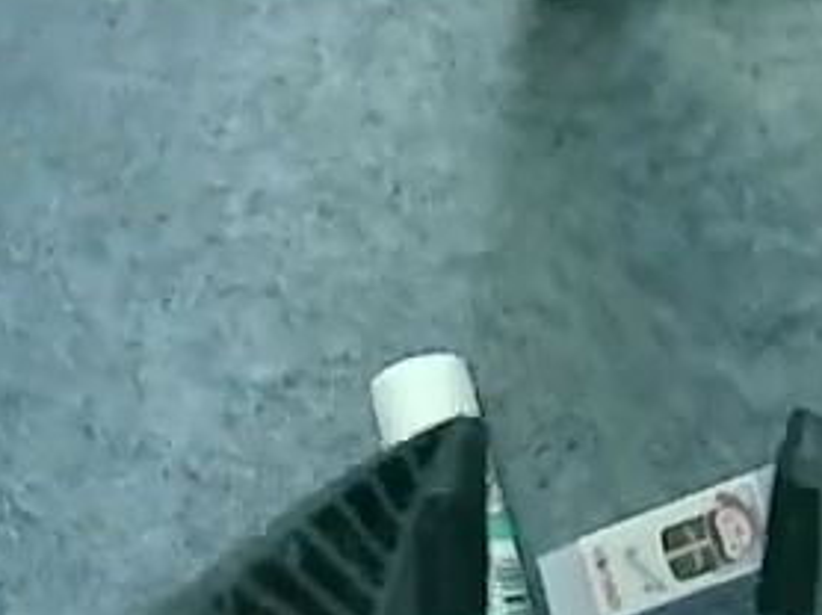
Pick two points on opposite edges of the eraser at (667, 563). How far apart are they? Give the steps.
Real size ≈ 1.5 cm
Opposite edges: (646, 512), (681, 597)
Apparent size = √((681 − 646)² + (597 − 512)²) = 92 px
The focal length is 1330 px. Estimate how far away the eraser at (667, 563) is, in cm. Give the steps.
Distance = focal length × real size / apparent size = 1330 × 1.5 / 92 = 21.7 cm
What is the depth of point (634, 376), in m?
0.258
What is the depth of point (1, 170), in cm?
35.4
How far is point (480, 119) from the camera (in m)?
0.297
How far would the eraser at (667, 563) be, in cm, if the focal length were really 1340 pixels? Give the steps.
Distance = focal length × real size / apparent size = 1340 × 1.5 / 92 = 21.8 cm
